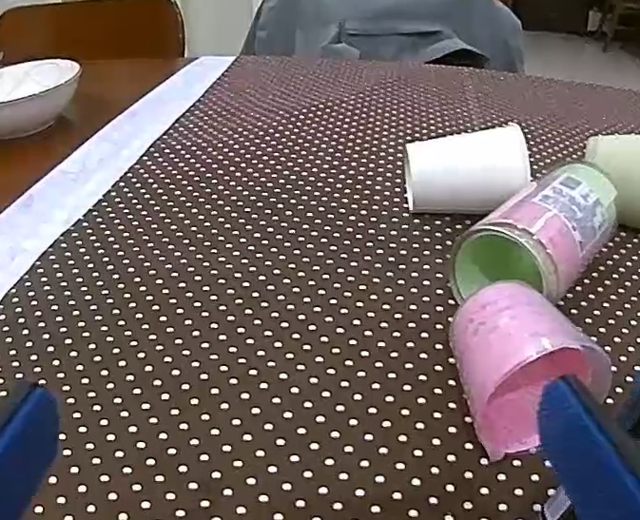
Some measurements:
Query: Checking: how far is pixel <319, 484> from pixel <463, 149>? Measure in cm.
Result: about 26.6 cm
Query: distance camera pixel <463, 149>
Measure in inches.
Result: about 16.3 in
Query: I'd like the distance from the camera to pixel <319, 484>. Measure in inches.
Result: about 9.9 in
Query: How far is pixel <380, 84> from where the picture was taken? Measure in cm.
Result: about 71.5 cm
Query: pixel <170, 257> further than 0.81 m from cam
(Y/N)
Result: N
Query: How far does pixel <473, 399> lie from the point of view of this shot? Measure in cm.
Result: about 25.3 cm
